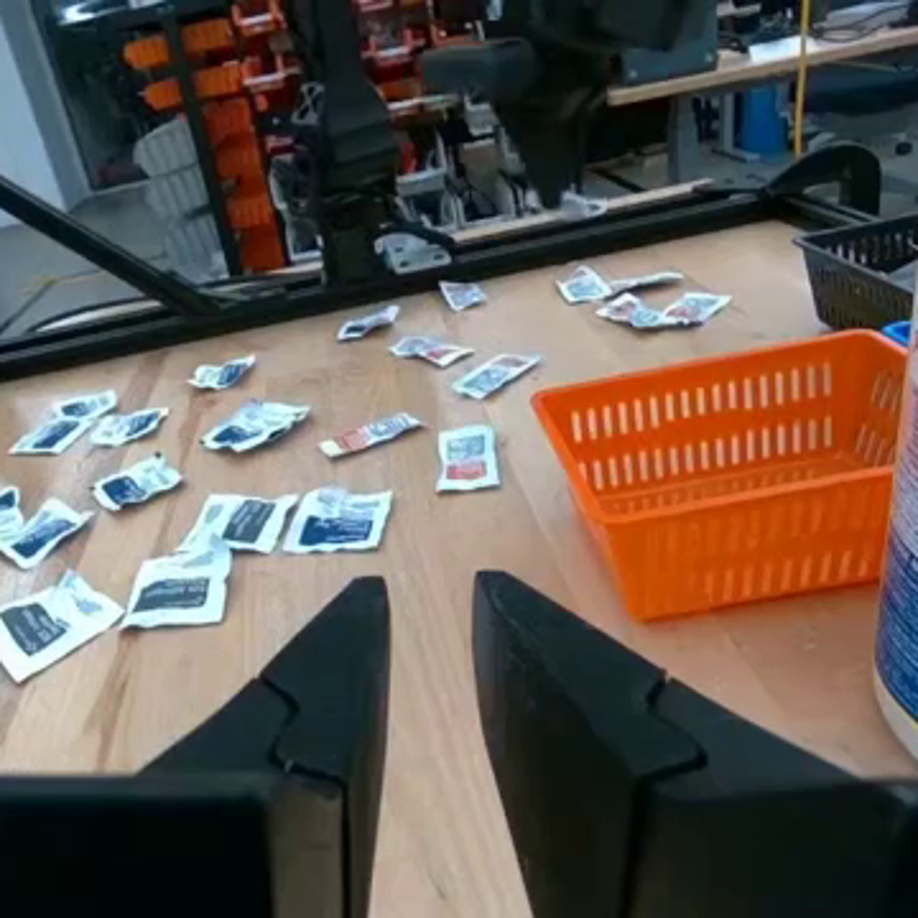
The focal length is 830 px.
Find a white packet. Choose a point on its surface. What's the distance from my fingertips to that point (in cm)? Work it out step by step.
Where the fingertips would meet: pixel (419, 603), depth ≈ 10.9 cm
White packet: pixel (337, 524), depth ≈ 41.5 cm
Forward = object depth - fingertip depth = 41.5 - 10.9 = 30.6 cm
Right of the fingertips ≈ -1.1 cm
Down from the fingertips ≈ 1.2 cm
Distance = √(forward² + right² + down²) = √(30.6² + (-1.1)² + 1.2²) = 30.6 cm
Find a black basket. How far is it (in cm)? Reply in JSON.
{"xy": [860, 243], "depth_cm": 48.6}
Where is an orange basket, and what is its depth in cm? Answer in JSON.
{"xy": [725, 450], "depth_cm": 37.5}
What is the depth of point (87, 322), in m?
0.79
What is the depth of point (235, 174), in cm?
289.5
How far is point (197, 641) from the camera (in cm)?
35.8
